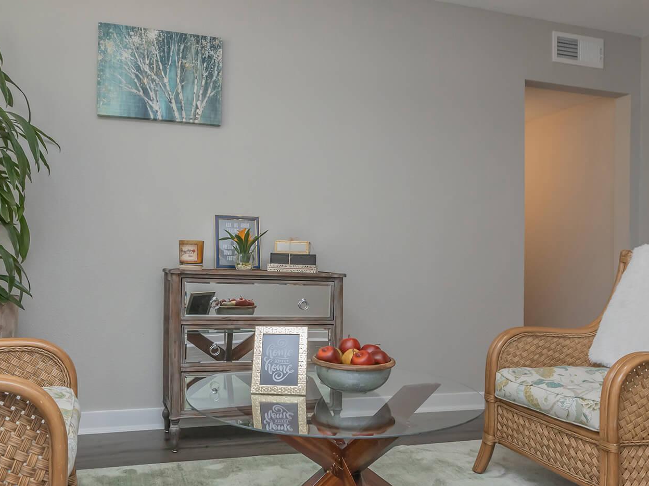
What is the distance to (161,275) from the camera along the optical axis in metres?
3.21

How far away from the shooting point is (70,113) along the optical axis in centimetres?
306

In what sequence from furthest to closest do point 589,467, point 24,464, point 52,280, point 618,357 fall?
point 52,280 > point 618,357 > point 589,467 > point 24,464

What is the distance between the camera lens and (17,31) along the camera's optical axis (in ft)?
9.75

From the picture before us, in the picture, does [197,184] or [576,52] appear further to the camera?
[576,52]

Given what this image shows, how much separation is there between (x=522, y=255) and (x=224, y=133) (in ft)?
7.21

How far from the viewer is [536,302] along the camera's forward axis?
5.69m

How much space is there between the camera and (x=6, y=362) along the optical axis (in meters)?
1.78

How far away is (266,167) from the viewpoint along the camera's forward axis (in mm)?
3471

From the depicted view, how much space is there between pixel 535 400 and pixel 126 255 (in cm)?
215

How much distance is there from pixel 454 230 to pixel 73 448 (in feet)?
9.70

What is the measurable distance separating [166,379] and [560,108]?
4.18 metres

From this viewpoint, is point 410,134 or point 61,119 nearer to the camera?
point 61,119

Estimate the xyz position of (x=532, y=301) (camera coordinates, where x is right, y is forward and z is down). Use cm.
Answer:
(196, 576, 57)

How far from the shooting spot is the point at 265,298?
3.12m

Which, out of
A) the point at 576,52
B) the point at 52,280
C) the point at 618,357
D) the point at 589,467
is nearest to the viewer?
the point at 589,467

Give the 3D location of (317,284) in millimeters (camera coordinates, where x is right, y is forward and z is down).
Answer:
(-49, 3216, 233)

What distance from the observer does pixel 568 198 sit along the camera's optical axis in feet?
17.3

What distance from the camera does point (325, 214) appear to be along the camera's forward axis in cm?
360

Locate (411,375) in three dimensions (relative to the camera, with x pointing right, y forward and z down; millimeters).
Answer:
(310, 2147, 485)

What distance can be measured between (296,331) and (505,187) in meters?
2.76

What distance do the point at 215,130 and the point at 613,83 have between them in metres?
2.98
